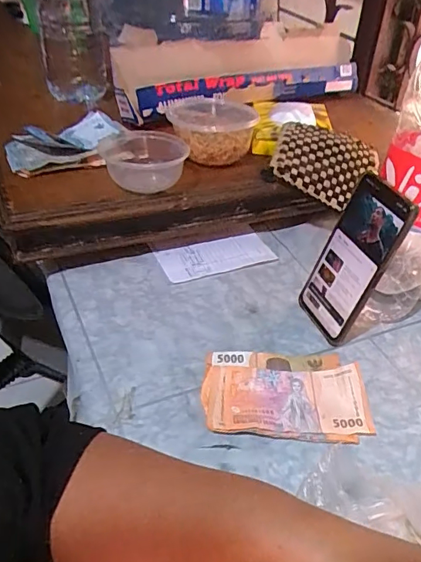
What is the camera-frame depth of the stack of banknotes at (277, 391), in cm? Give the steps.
Edges: (200, 394), (367, 399)
Actual size across the line of sight ≈ 15.3 cm
Size in the image = sqrt((367 - 200)^2 + (399 - 394)^2) = 167 px
Focal length ≈ 470 px
Distance from the camera = focal length * actual size / size in the image = 470 * 15.3 / 167 = 43.1 cm
